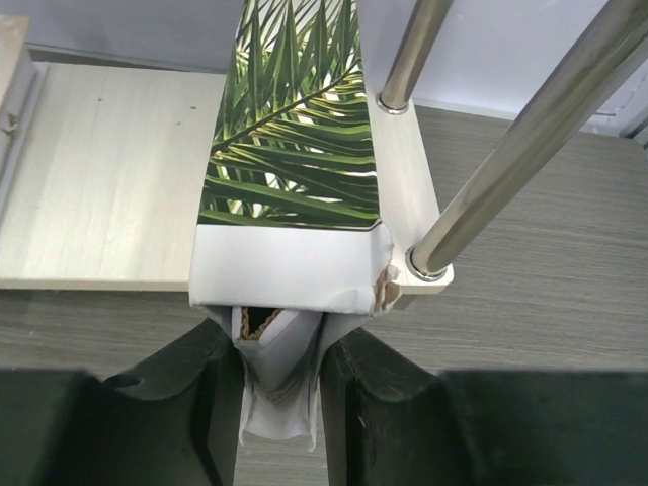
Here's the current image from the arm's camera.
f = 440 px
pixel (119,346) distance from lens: 0.31 meters
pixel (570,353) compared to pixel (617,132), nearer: pixel (570,353)
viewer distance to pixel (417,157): 0.37 meters
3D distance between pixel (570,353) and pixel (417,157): 0.21 meters
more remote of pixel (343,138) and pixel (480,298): pixel (480,298)
